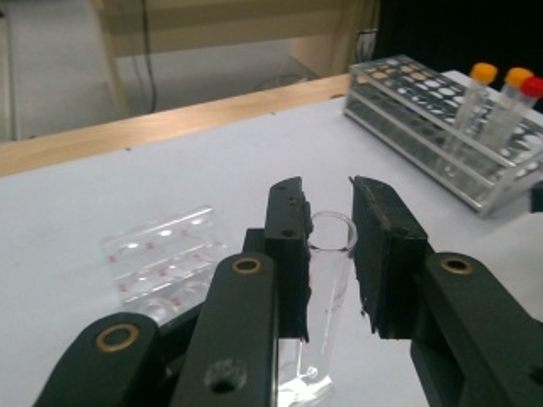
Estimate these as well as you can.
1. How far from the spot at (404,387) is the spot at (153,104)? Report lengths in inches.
That's roughly 69.9 inches.
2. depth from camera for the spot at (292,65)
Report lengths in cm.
About 229.8 centimetres.
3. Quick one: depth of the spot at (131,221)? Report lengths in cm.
Its depth is about 36.1 centimetres.
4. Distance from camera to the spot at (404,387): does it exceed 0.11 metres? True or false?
true
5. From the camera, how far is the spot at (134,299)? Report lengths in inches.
The depth is 8.7 inches.
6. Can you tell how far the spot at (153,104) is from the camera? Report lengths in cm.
Approximately 178.9 centimetres.
